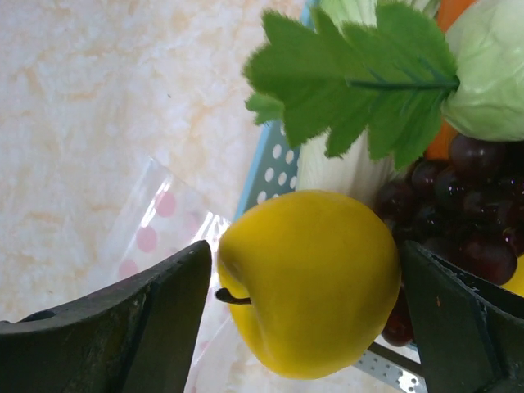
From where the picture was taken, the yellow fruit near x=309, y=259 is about 0.124 meters away.
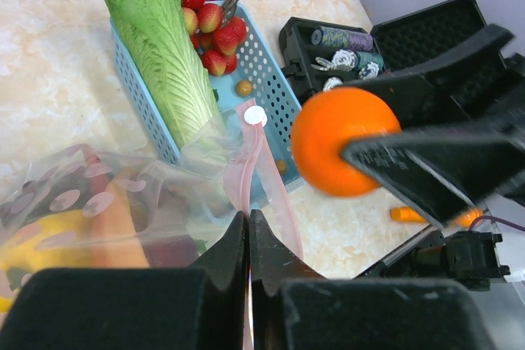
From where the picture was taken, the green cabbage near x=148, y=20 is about 0.349 meters away.
